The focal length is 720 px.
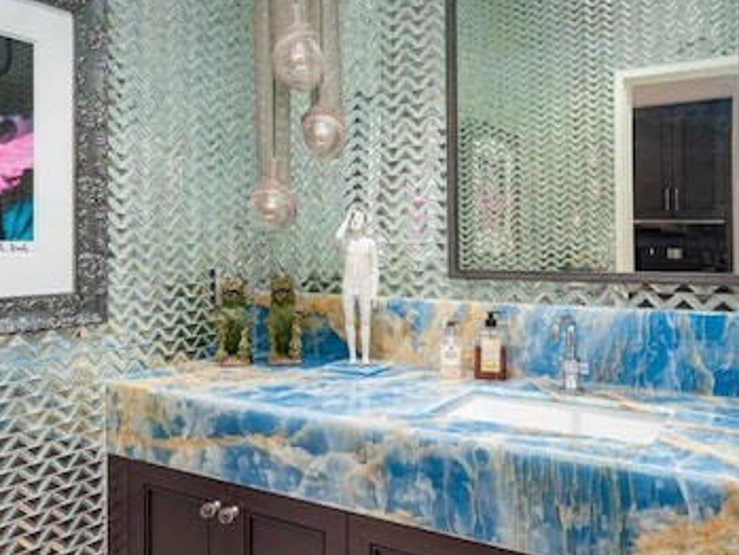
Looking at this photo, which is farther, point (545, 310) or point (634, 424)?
point (545, 310)

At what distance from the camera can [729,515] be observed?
3.66 ft

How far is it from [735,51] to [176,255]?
5.34 feet

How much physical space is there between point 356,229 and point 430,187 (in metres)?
0.26

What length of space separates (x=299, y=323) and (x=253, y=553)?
91 centimetres

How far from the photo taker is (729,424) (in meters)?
1.46

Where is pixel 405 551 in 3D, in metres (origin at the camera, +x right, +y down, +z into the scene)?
(0.07, 0.56, 1.46)

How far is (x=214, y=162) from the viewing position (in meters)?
2.36

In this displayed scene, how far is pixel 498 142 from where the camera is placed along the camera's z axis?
207 centimetres

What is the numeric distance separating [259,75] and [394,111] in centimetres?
46

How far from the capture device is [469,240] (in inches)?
83.8

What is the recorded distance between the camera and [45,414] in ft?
6.06

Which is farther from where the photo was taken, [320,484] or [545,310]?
[545,310]

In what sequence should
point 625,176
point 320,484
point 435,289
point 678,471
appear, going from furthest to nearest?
point 435,289 → point 625,176 → point 320,484 → point 678,471

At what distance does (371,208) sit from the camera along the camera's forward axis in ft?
7.60

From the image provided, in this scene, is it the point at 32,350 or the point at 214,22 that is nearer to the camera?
the point at 32,350

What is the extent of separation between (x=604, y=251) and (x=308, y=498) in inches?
39.1

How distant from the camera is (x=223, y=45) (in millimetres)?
2390

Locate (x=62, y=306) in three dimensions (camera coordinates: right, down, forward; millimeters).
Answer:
(-799, 75, 1873)

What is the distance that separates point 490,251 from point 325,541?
0.95 meters

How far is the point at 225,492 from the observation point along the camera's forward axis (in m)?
1.73

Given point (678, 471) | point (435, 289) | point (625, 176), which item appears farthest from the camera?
point (435, 289)

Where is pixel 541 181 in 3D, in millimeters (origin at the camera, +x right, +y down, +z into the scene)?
(479, -268, 2005)
